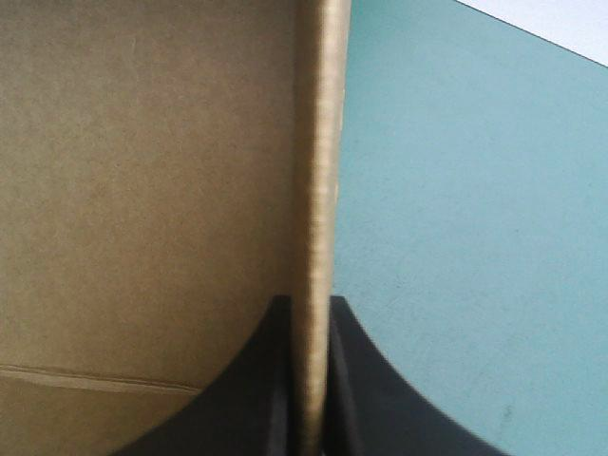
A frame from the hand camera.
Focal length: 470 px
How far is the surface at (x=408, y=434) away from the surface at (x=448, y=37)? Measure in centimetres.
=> 48.5 centimeters
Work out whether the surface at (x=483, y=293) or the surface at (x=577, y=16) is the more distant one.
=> The surface at (x=577, y=16)
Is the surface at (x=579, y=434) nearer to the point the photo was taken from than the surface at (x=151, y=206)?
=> No
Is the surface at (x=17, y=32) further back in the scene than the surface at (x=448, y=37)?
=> No
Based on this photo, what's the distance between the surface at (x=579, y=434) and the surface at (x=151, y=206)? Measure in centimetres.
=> 36.0 centimeters
